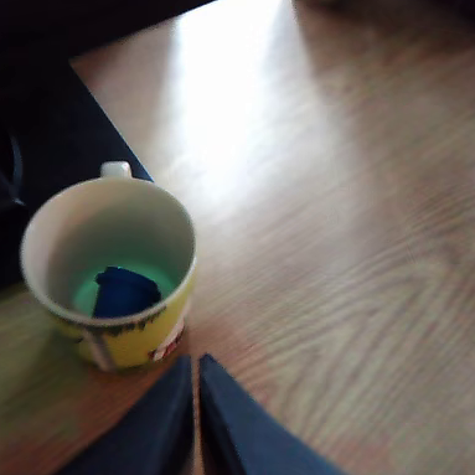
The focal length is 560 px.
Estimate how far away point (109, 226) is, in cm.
30.7
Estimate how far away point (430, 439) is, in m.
0.281
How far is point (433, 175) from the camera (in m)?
0.372
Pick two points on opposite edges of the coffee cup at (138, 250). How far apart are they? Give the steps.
Actual size ≈ 8.3 cm
Edges: (54, 323), (186, 210)
Apparent size = √((186 − 54)² + (323 − 210)²) = 174 px
